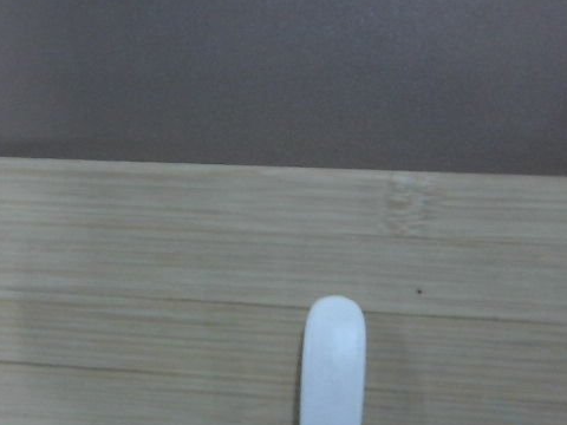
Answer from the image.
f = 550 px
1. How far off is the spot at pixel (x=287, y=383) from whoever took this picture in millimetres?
Roughly 162 mm from the viewpoint.
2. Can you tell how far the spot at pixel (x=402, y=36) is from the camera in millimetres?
The depth is 177 mm.
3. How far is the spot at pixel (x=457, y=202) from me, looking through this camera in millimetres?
It's about 159 mm away.
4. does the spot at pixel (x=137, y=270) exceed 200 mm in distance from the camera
No.
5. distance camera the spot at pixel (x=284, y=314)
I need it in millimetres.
162 mm.
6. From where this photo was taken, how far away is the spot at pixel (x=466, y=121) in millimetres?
Estimated at 175 mm.
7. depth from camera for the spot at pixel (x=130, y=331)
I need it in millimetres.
166 mm or so.
